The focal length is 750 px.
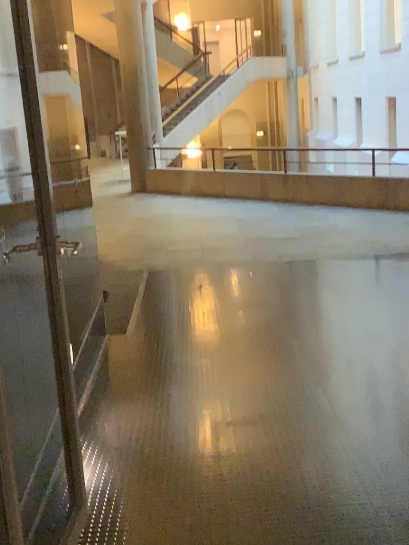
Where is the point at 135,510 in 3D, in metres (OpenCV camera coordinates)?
(-0.27, 0.93, 2.98)

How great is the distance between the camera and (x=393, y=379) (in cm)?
412

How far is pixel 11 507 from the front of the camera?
6.95ft

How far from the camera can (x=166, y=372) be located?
177 inches

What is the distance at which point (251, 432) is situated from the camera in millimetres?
3636

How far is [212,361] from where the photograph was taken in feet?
15.2

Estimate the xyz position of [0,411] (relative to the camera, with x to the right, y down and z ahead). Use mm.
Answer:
(-558, 379, 2058)

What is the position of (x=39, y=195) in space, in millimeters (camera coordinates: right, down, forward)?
(-570, -267, 2564)

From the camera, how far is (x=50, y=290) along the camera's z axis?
260cm

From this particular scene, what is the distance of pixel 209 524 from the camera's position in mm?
2825

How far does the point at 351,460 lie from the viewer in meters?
3.27

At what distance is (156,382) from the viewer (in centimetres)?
435
